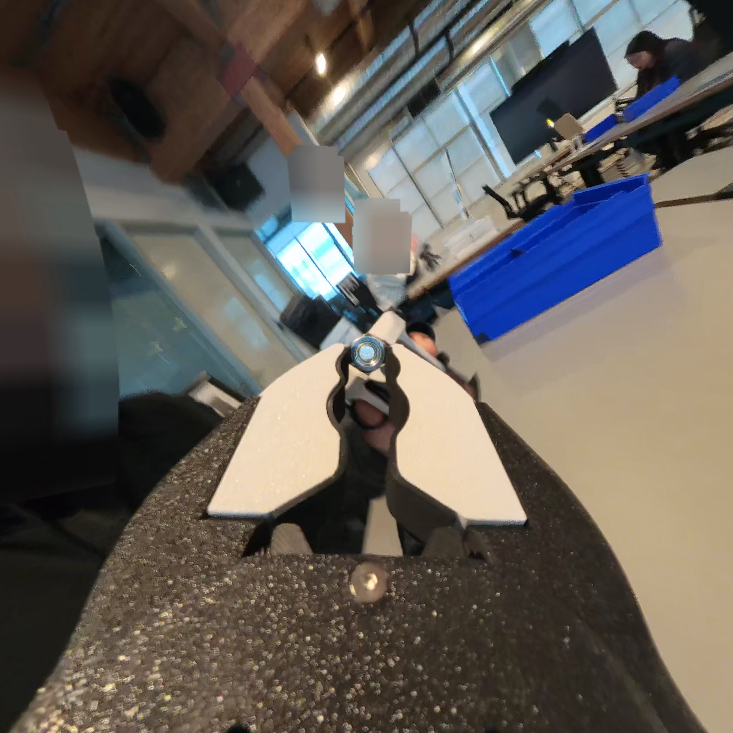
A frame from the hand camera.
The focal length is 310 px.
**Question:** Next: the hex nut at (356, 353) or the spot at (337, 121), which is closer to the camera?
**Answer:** Pretty sure it's the hex nut at (356, 353).

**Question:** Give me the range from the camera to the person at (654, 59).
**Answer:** Its depth is about 262.6 centimeters.

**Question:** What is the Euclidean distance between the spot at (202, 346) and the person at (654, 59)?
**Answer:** Close to 451.9 centimeters.

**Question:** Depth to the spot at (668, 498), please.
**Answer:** 19.1 centimeters, roughly.

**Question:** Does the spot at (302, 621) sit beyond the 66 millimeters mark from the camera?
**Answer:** no

